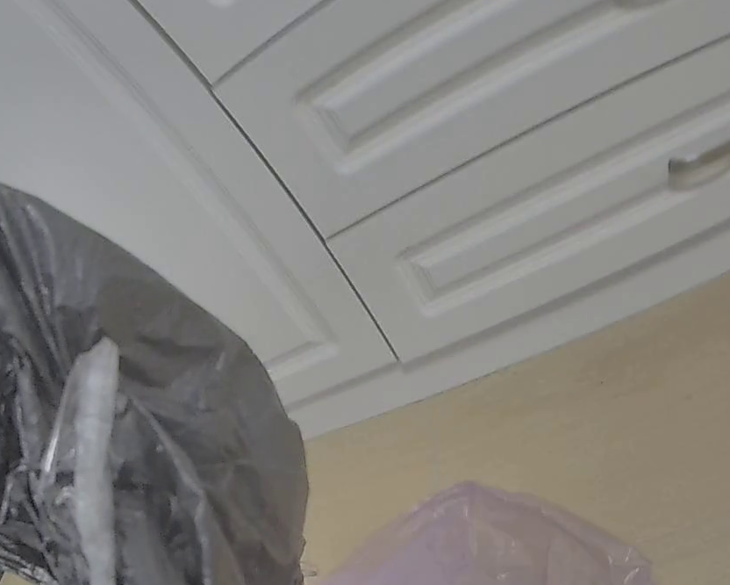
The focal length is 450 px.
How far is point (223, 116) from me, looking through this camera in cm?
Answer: Looks like 39.7 centimetres.
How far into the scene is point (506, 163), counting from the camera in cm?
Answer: 44.5 centimetres or so.
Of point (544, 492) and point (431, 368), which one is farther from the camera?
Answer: I'd go with point (431, 368).
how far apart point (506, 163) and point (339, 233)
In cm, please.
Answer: About 17.1 centimetres apart.
